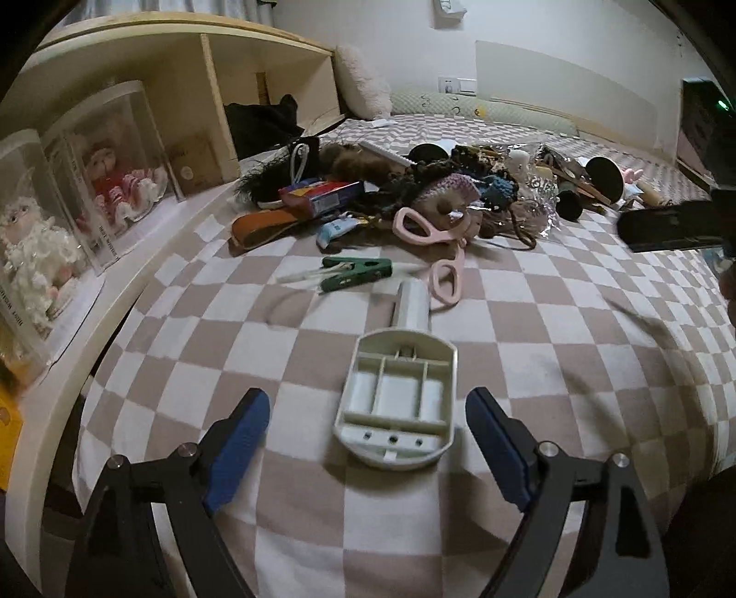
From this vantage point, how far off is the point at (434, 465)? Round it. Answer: 11 cm
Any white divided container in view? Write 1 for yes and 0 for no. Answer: 1
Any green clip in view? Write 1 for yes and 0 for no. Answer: 1
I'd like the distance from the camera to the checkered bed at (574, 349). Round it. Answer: 15 cm
